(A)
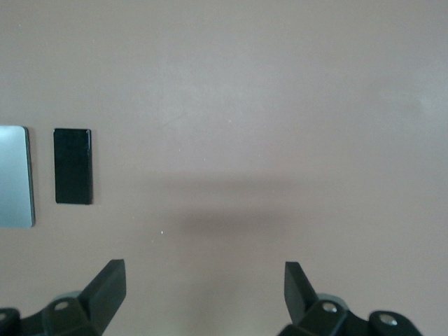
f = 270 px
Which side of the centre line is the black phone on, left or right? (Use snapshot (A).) Left
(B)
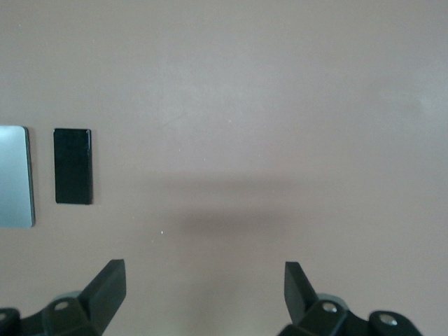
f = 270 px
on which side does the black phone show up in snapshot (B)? Left
